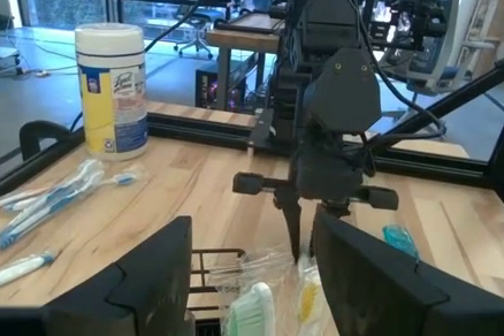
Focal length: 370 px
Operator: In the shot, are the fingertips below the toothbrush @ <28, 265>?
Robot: no
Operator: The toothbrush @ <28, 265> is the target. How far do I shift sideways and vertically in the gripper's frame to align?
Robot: 22.4 centimeters left; 18.6 centimeters down
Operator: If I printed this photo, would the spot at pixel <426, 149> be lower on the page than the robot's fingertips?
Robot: no
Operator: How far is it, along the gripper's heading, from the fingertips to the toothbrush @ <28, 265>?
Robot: about 24.5 centimeters
